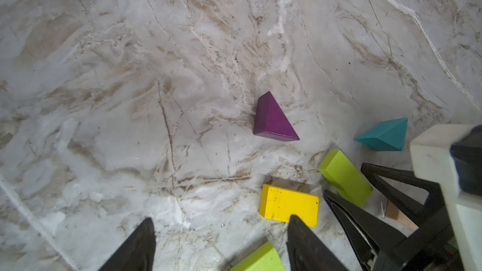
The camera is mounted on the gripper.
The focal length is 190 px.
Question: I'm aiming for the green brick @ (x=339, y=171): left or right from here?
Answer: right

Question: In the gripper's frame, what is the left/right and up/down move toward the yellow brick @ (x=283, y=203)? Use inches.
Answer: right: 2.6 in, down: 2.9 in

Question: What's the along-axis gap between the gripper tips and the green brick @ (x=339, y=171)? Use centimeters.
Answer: 10.4 cm

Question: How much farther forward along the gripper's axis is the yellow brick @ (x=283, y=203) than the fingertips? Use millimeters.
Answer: 75 mm

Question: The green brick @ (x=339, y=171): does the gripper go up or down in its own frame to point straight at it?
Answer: down

